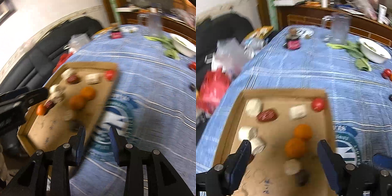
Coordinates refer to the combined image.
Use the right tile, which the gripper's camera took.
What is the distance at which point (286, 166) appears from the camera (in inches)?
7.35

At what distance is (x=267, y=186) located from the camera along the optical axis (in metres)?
0.174

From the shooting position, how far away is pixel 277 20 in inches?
46.90

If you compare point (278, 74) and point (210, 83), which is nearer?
point (278, 74)

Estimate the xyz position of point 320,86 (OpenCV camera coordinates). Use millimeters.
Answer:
(73, -34, 342)

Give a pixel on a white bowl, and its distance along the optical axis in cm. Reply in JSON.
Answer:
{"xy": [375, 52], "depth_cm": 37.4}

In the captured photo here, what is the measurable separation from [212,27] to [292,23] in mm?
763

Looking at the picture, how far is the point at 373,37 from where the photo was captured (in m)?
0.798

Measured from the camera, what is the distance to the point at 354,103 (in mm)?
300

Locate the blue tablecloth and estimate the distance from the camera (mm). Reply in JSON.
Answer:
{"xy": [377, 98], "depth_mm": 311}

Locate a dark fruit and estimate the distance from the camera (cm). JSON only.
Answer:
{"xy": [302, 178], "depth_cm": 18.6}

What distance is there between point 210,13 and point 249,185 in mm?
1413

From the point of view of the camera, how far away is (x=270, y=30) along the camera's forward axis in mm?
1146

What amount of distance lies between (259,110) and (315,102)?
123mm

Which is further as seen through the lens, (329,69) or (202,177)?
(329,69)

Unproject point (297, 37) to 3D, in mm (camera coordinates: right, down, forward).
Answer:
(18, -234, 446)

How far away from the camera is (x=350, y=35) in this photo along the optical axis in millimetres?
590

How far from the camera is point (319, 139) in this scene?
9.37 inches

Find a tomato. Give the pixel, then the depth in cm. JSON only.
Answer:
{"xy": [318, 104], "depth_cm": 27.0}

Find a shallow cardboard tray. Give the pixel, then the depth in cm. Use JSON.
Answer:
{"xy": [236, 118], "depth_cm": 25.9}

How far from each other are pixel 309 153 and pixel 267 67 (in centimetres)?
28.1

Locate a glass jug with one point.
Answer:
(340, 29)
